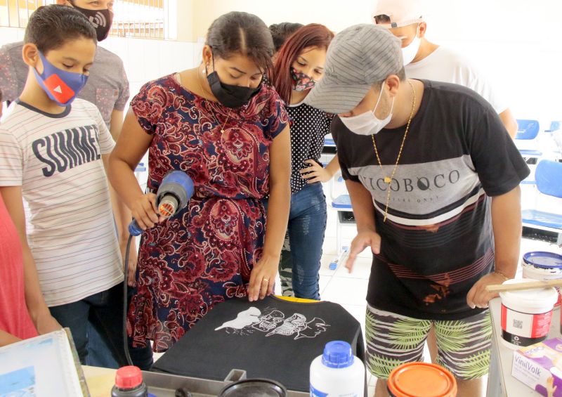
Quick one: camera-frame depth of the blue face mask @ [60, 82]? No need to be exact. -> 2.0 m from the camera.
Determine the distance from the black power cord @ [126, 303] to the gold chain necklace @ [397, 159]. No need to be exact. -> About 0.8 m.
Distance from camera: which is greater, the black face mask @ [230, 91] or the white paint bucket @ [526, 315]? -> the black face mask
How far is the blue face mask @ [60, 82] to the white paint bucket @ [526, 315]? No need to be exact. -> They're about 1.2 m apart.
